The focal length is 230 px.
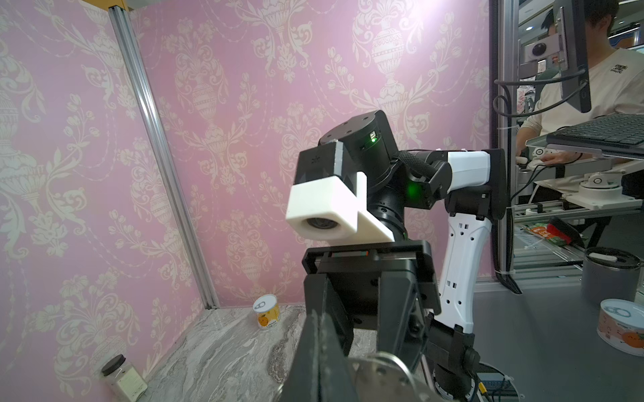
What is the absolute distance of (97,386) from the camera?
527 millimetres

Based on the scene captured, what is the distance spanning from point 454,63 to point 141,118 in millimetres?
921

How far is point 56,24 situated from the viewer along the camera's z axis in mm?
530

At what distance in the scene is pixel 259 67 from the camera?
25.86 inches

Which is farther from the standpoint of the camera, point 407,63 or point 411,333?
point 407,63

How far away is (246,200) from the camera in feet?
2.53

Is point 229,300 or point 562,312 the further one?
point 229,300

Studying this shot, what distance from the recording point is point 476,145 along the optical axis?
0.62 meters

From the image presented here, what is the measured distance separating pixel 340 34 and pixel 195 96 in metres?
0.47

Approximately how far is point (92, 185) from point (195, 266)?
0.40 meters

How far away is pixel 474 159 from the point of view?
0.37m

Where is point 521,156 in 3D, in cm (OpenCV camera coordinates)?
(51.9, -9.6, 57.9)

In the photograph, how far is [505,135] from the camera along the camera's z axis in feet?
1.86

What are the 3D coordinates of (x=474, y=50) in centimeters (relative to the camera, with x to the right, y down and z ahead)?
(38.8, -34.4, 56.3)

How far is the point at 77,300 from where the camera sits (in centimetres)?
51.2

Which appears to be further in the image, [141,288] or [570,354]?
[141,288]

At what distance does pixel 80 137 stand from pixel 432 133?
0.90 metres
